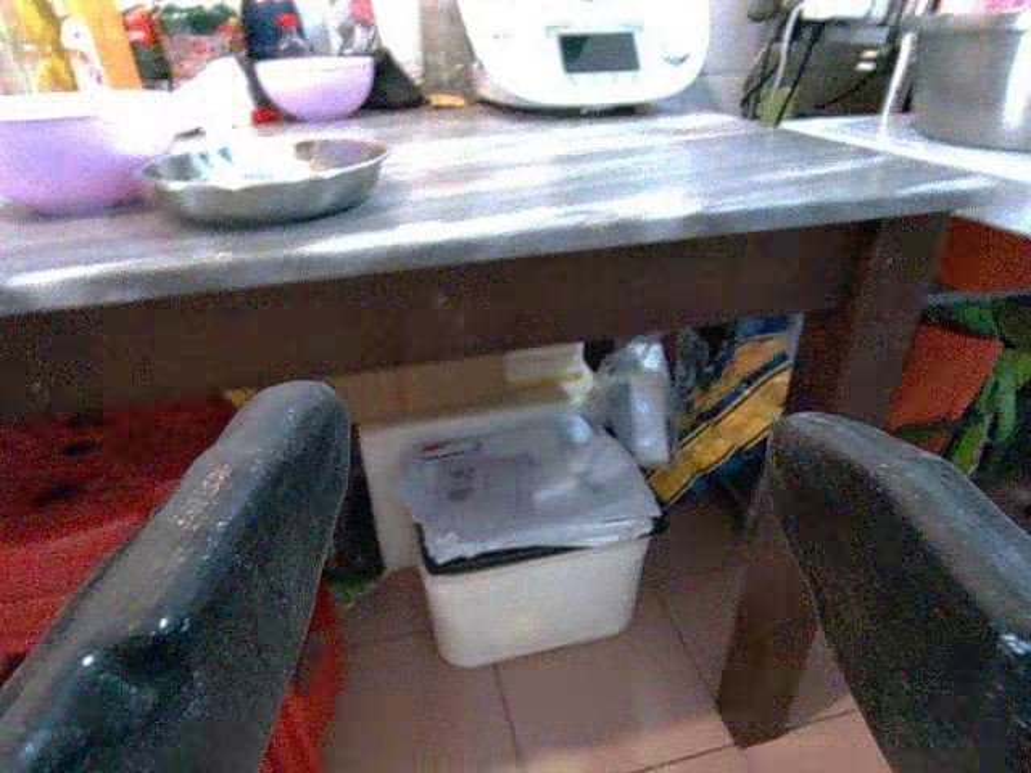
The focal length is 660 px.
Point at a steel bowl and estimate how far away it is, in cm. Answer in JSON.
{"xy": [316, 181], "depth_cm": 37.5}
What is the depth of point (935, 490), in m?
0.071
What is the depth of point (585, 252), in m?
0.428
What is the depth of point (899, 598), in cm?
7.0
